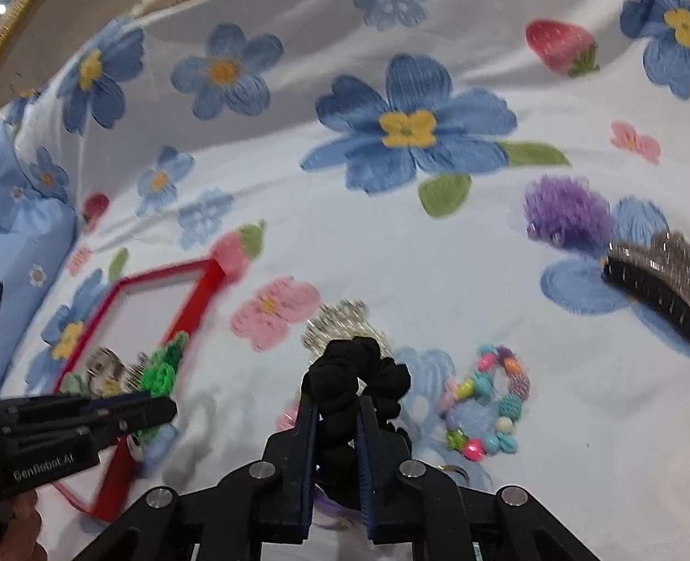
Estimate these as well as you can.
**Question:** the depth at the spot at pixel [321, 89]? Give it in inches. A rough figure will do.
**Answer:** 17 in

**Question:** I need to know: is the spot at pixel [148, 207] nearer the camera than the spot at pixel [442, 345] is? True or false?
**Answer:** False

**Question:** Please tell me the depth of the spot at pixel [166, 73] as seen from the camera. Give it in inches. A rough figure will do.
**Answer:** 16 in

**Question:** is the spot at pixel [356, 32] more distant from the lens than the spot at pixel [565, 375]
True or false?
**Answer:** True

